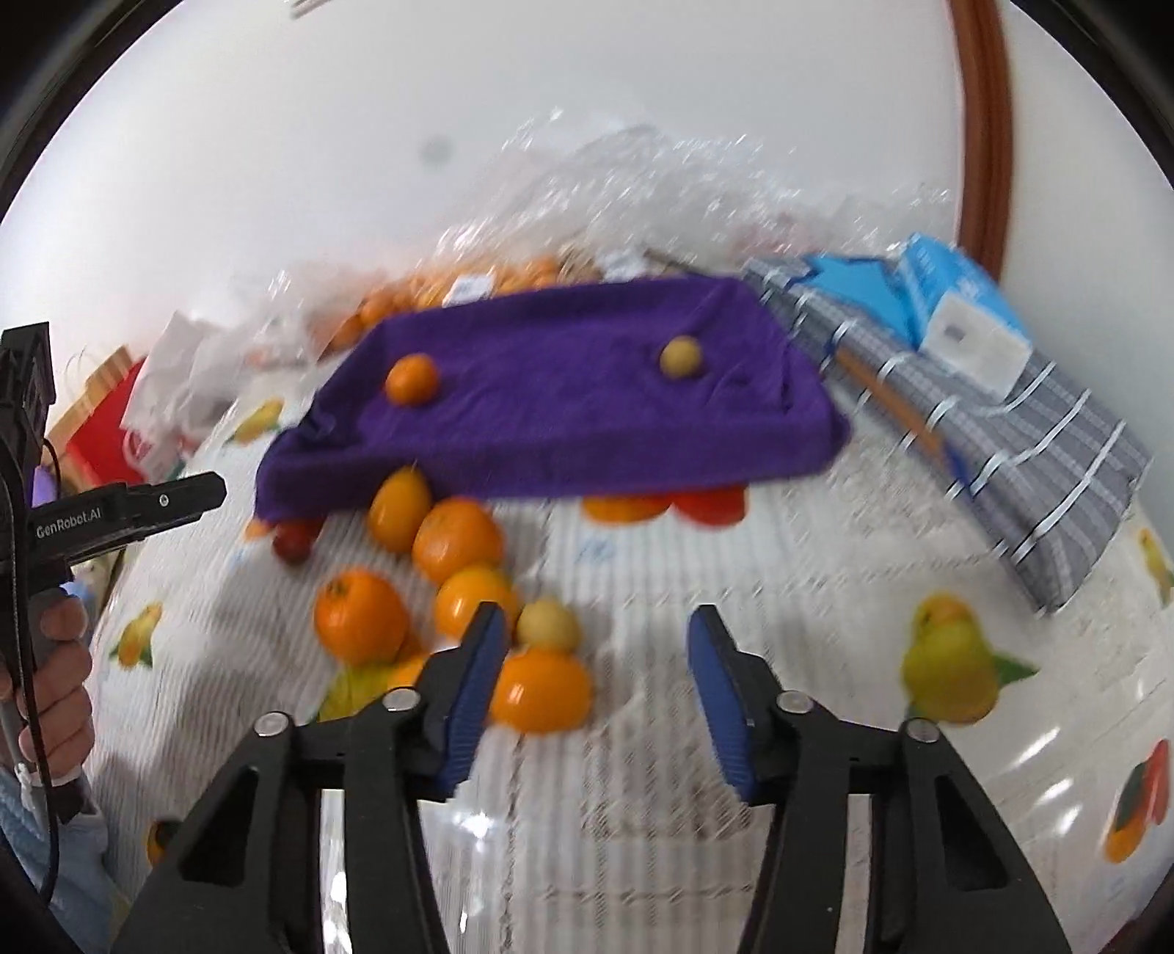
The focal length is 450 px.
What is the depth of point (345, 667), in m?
0.175
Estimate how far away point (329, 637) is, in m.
0.156
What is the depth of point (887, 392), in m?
0.221
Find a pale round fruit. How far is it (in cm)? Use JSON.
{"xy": [547, 624], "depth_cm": 16.2}
